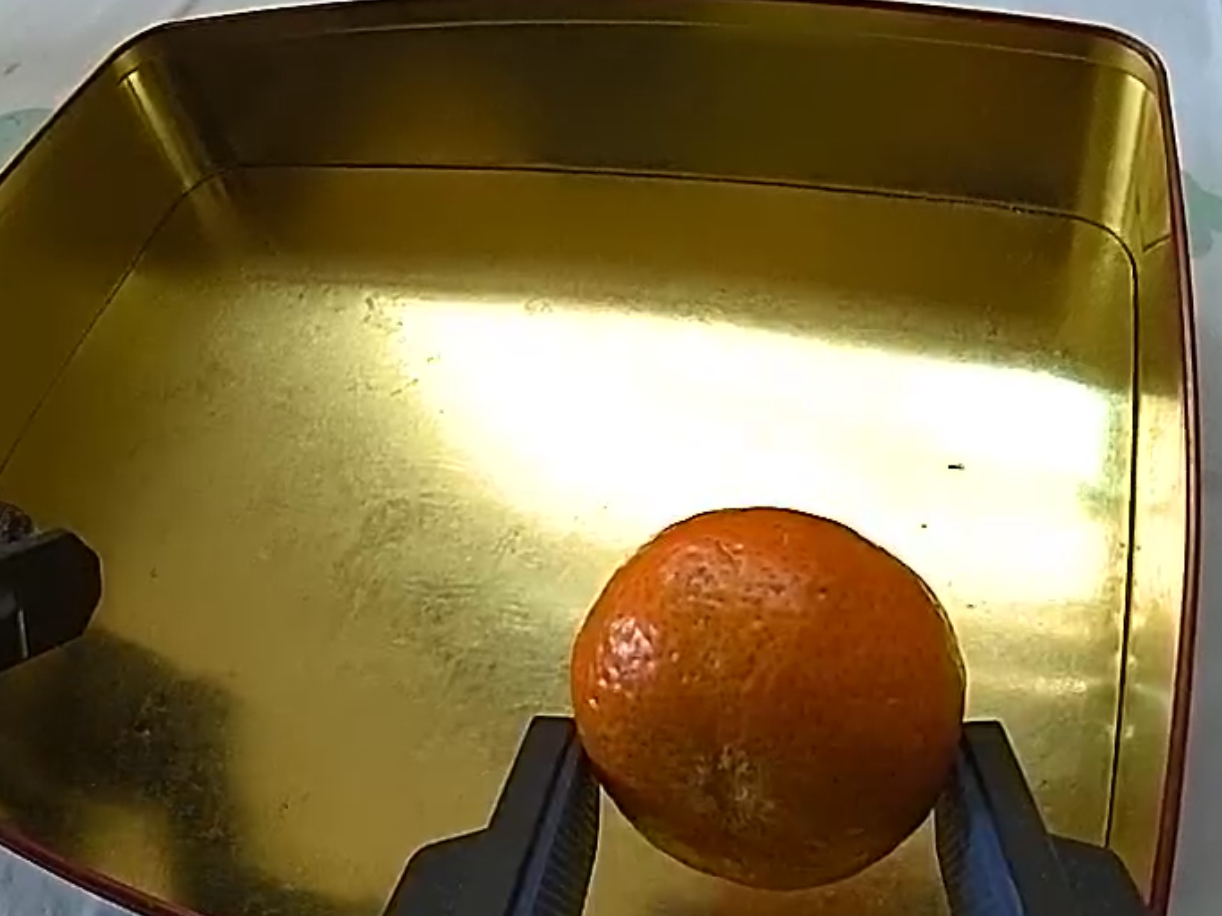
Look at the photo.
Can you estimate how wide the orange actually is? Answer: 0.041 m
